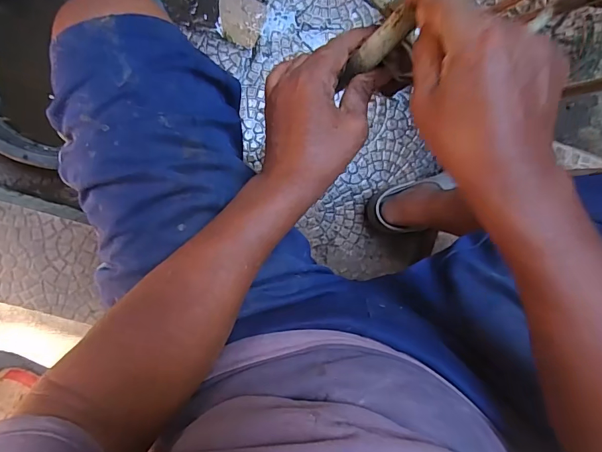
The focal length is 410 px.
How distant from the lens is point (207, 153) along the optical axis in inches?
13.91

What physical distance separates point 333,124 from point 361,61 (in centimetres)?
6.2

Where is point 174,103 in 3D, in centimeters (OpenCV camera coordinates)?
(-11.0, -10.5, 33.7)

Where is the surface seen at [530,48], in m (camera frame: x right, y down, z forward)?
(0.134, -0.105, 0.251)

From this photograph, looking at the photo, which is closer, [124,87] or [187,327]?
[187,327]

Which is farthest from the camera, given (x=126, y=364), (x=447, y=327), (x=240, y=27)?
(x=240, y=27)

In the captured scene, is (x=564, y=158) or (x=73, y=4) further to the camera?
(x=564, y=158)

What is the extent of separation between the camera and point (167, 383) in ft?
0.936

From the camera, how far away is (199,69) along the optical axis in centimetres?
37.1

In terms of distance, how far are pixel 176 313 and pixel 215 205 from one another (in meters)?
0.102

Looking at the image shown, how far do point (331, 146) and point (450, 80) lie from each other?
0.311 feet

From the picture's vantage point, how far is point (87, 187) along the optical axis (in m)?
0.326

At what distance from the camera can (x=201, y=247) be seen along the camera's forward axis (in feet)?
1.025

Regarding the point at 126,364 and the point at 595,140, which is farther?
the point at 595,140

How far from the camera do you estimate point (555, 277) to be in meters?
0.261

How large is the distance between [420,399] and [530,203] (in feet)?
0.499

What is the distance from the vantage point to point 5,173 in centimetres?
71.6

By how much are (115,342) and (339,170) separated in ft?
0.689

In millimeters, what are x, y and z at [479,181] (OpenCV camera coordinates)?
(112, -29, 268)

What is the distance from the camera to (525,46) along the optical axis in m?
0.249

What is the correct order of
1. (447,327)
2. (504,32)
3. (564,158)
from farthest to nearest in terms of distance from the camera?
(564,158) > (447,327) > (504,32)

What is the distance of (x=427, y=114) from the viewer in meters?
0.278

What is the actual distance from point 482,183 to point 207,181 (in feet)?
0.694
